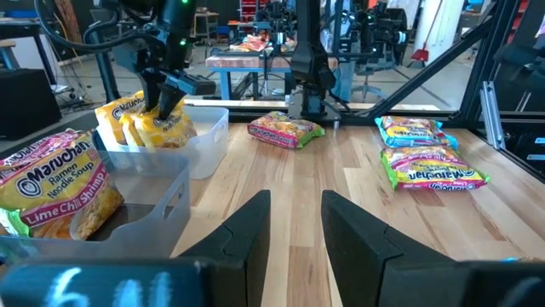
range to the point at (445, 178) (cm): 41.4
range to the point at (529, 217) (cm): 37.1
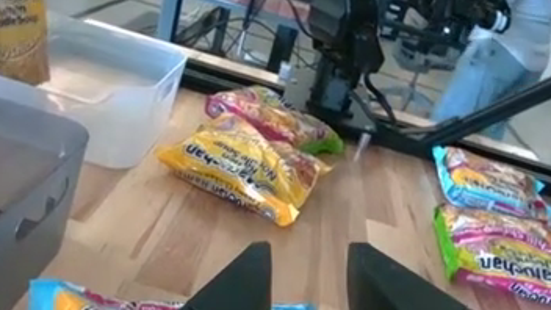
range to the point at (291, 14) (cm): 160.6
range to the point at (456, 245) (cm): 44.9
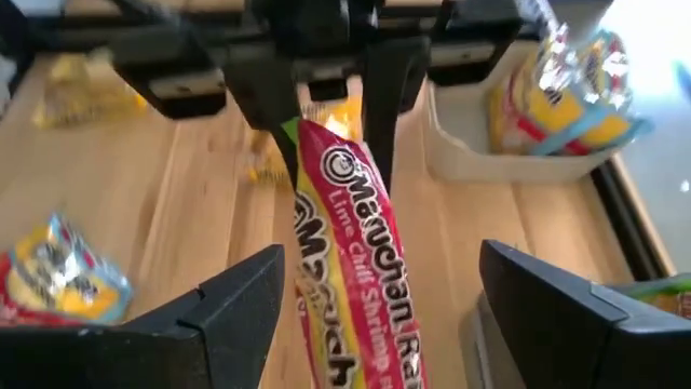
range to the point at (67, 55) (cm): 48.4
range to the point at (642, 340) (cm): 5.2
